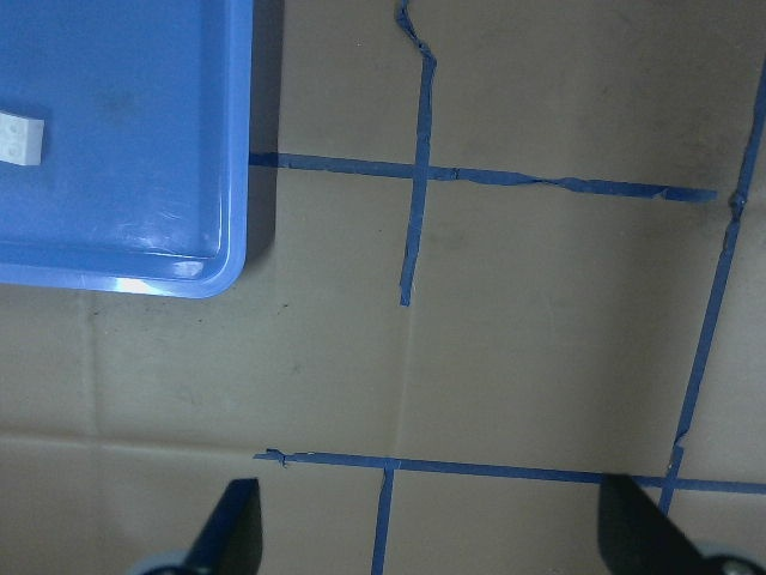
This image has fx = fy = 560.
Q1. In this wrist-cam shot, is the white blocks at pixel (23, 137) right of the fingers?
A1. no

Q2. If you want to line up with the tray at pixel (120, 270), is it a left or a right move?
A2. left

Q3. To aim straight at the white blocks at pixel (23, 137), how far up or down in the gripper frame should the gripper travel in inches? Roughly is fine.
A3. up: 5 inches

Q4. Report the depth value at the white blocks at pixel (23, 137). In inches, please. Roughly is fine.
A4. 15 inches

Q5. How much does the wrist need to advance for the fingertips to be even with the tray at pixel (120, 270) in inches? Roughly is fine.
A5. 10 inches

